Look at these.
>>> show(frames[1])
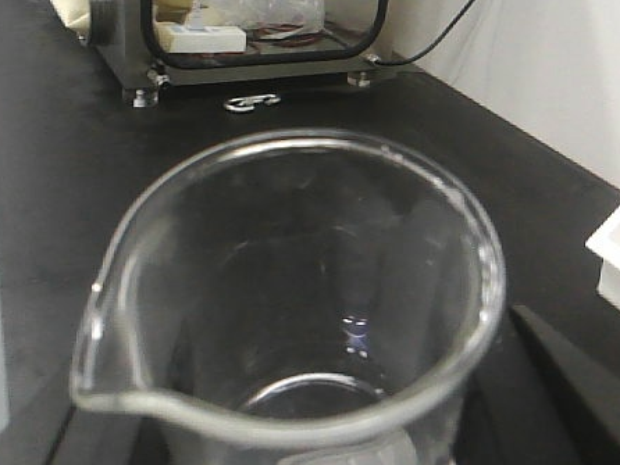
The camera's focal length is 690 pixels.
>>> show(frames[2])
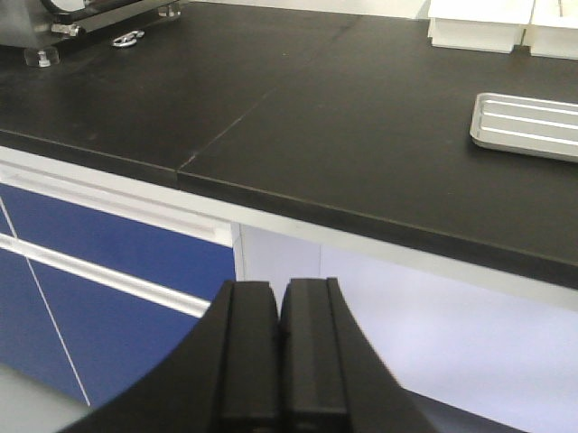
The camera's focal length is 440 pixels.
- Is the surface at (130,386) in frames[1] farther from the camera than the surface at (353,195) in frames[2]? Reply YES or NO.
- NO
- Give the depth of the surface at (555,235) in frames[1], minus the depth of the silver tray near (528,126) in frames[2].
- 11.0 inches
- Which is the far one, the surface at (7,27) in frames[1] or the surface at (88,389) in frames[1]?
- The surface at (7,27) in frames[1]
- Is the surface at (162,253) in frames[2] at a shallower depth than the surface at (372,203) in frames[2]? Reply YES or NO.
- NO
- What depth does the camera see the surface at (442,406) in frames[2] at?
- 44.1 inches
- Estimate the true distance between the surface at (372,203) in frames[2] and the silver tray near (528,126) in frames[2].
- 9.9 inches
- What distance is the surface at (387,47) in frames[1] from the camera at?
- 45.1 inches
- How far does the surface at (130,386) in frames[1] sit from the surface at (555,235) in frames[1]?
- 30.6 inches
